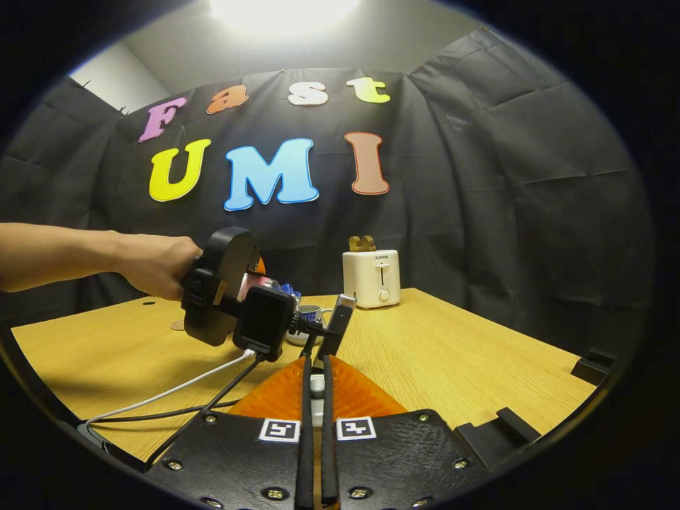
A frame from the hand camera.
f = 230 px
| the white toaster @ (372, 278) camera distance | 56.2 cm. |
| pixel (387, 252) camera distance | 57.2 cm. |
| pixel (457, 135) camera distance | 71.7 cm. |
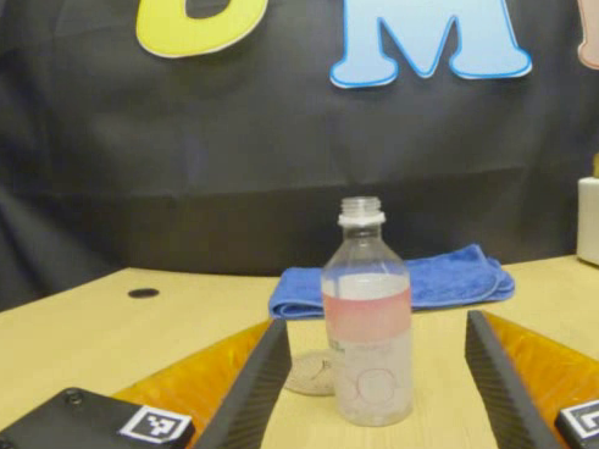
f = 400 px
| pixel (195, 299) camera distance | 62.3 cm. |
| pixel (290, 243) camera distance | 70.0 cm. |
| pixel (110, 3) camera distance | 67.6 cm. |
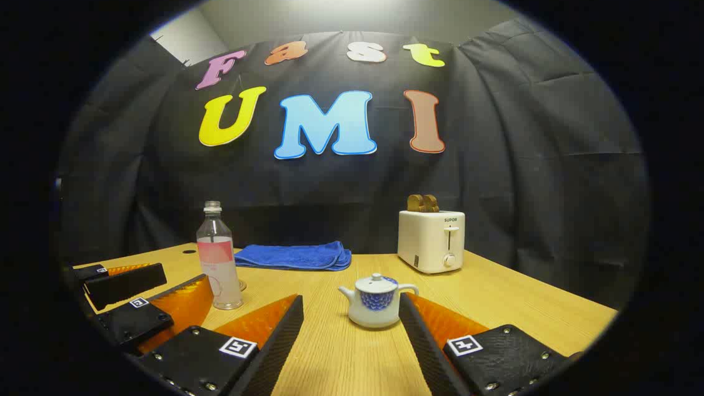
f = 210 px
| the toaster @ (431, 240) camera distance | 41.7 cm. |
| pixel (279, 90) camera distance | 67.7 cm. |
| pixel (270, 184) camera distance | 64.1 cm. |
